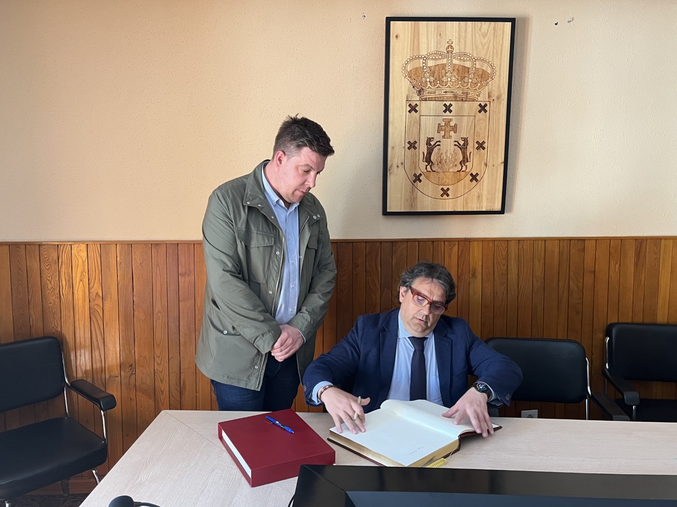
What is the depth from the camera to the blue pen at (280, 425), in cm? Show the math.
Edge pixels: (265, 416), (294, 432)
Physical size across the view ≈ 9.8 cm
Apparent size = √((294 - 265)² + (432 - 416)²) = 33 px
Focal length ≈ 520 px
Distance = focal length · physical size / apparent size = 520 · 9.8 / 33 = 154.4 cm
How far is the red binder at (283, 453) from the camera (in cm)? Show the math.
Edge pixels: (217, 425), (334, 462)
Physical size across the view ≈ 33.1 cm
Apparent size = √((334 - 217)² + (462 - 425)²) = 123 px
Distance = focal length · physical size / apparent size = 520 · 33.1 / 123 = 139.9 cm
